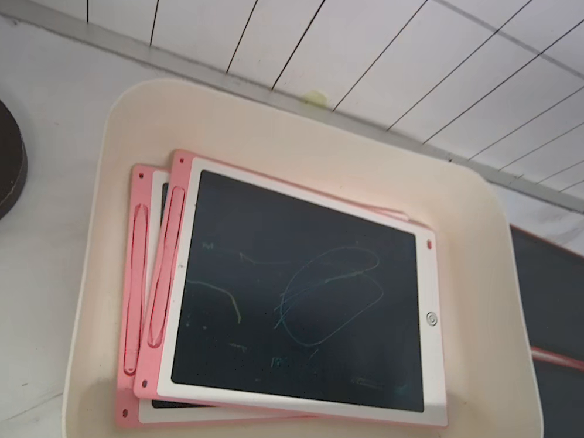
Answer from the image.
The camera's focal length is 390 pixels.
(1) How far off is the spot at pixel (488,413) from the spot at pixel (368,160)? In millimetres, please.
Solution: About 247 mm.
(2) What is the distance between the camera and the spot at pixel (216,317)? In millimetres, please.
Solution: Maybe 292 mm.
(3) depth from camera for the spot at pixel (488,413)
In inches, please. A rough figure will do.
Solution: Roughly 15 in.
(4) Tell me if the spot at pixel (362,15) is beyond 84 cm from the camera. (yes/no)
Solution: no
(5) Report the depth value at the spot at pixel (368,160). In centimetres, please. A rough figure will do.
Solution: It's about 37 cm away.
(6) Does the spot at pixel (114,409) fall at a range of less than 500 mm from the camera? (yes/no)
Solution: yes
